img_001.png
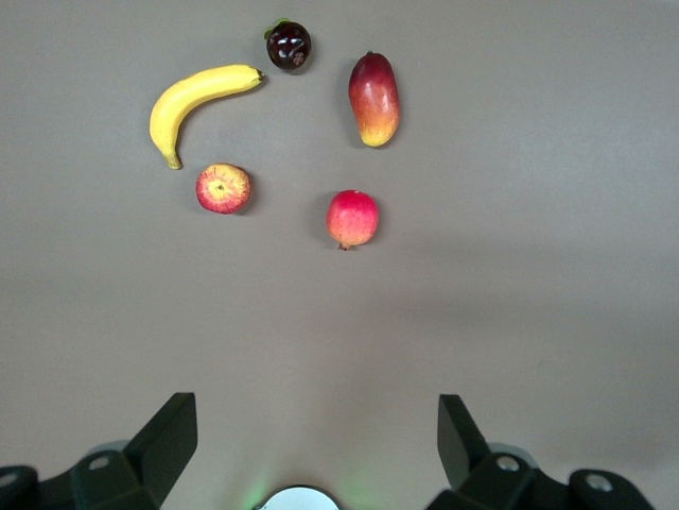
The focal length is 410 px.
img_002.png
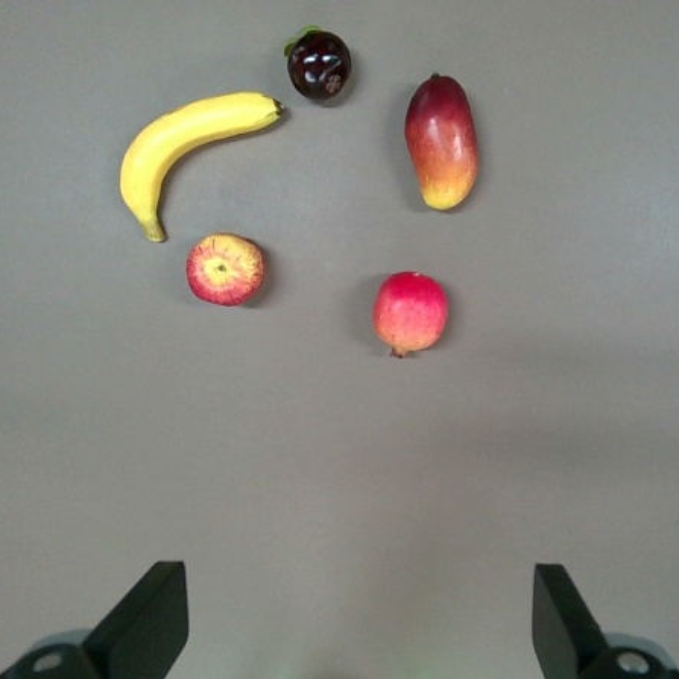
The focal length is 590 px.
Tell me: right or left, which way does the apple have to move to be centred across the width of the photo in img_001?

Right

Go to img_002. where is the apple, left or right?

Left

